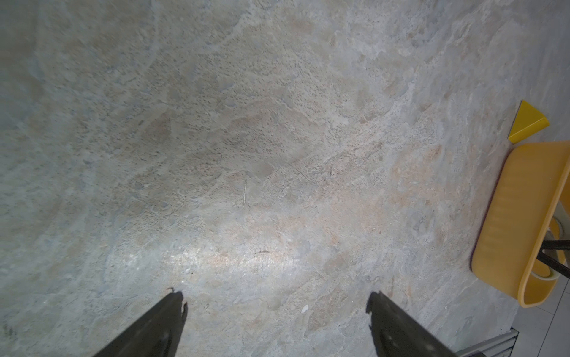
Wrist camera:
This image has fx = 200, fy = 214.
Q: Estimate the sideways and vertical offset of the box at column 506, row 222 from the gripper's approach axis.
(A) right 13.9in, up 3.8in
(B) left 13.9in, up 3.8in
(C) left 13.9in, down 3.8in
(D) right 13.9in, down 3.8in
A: D
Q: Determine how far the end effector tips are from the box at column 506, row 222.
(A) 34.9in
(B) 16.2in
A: B
